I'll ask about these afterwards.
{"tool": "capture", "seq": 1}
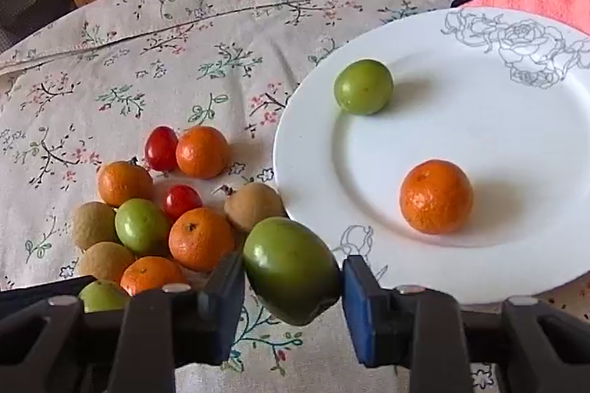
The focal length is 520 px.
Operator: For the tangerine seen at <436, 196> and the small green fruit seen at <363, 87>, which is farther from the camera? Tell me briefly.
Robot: The small green fruit.
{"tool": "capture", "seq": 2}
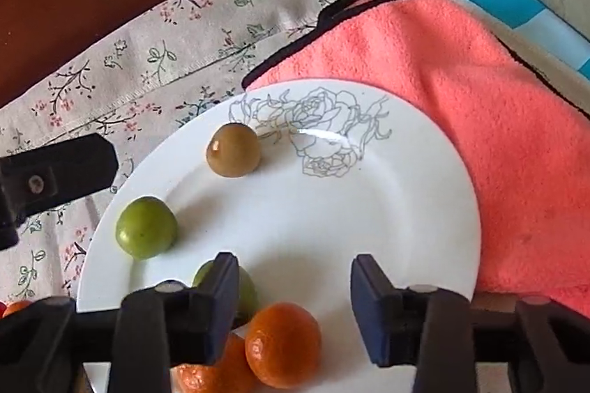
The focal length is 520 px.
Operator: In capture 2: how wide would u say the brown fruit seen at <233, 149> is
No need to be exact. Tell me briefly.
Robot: Probably around 29 mm.
